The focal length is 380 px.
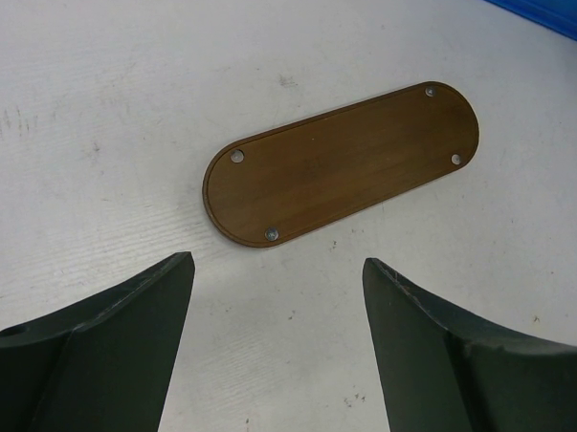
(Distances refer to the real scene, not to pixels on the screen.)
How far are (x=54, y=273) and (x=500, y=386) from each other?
34.2 centimetres

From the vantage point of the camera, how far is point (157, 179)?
1.119 ft

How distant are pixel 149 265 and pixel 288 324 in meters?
0.138

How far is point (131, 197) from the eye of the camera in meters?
0.333

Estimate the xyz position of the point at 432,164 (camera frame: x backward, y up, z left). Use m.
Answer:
(-0.389, 0.053, -0.149)

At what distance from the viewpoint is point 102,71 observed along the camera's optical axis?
342 millimetres

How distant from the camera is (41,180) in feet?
1.038

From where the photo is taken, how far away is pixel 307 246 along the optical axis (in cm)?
36.9

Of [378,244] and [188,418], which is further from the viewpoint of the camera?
[378,244]

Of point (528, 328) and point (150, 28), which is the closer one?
point (150, 28)

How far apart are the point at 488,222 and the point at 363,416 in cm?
25.5

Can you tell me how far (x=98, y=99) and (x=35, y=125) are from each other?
0.182ft

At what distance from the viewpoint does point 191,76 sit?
0.363 meters

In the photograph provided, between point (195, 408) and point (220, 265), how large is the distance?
0.126m

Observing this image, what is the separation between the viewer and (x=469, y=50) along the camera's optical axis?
1.505 feet

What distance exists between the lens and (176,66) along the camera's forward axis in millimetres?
361

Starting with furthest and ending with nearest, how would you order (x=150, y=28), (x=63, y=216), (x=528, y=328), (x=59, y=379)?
(x=528, y=328), (x=150, y=28), (x=63, y=216), (x=59, y=379)

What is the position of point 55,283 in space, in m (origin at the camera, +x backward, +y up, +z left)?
(-0.308, -0.056, 0.193)

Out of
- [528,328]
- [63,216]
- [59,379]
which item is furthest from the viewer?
[528,328]

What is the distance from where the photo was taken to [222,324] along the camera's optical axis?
33.8 centimetres

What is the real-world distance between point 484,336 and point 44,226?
0.341 m

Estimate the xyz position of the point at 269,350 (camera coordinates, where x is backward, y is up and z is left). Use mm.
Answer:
(-346, -124, 18)

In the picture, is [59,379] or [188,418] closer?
[59,379]
